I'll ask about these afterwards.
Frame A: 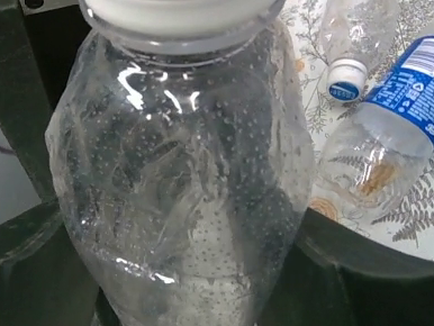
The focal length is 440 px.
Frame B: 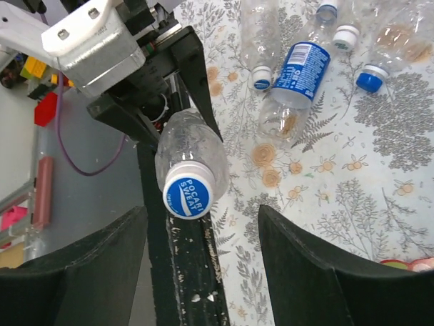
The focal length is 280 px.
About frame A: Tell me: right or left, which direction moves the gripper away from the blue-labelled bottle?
Left.
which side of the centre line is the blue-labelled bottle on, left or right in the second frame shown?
Right.
